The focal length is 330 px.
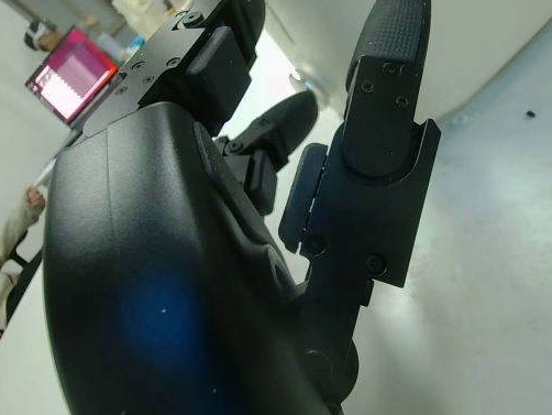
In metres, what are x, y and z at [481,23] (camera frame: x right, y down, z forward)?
(0.085, -0.076, 0.126)

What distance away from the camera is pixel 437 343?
10.9 cm

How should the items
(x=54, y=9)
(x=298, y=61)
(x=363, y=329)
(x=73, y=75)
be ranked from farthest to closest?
(x=54, y=9) > (x=73, y=75) > (x=298, y=61) > (x=363, y=329)

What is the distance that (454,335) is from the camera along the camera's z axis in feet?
0.351

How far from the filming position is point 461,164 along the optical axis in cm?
13.5

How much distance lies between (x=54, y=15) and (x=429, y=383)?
3161 mm

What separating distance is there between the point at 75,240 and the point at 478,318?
0.378 ft

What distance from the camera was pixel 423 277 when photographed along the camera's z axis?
123mm

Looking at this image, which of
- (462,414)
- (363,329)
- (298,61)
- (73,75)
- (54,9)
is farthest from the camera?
(54,9)

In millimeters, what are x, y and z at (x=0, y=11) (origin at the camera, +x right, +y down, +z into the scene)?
(-1763, -1252, 2082)

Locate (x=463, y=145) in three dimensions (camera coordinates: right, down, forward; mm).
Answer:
(83, -27, 139)

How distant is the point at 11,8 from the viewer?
7.049ft

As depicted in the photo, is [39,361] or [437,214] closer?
[437,214]

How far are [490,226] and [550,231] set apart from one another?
0.018 metres

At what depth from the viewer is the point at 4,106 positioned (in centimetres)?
189.2

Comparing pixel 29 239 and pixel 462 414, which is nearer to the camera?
pixel 462 414

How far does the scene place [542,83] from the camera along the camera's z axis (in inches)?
5.01

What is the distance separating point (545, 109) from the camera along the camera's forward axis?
12.1cm

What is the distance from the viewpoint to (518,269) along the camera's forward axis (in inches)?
4.05

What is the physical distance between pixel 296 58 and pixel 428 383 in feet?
0.514

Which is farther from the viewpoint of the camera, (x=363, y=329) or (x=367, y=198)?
(x=363, y=329)

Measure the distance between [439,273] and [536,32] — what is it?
11.5cm

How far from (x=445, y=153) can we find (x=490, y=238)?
47mm
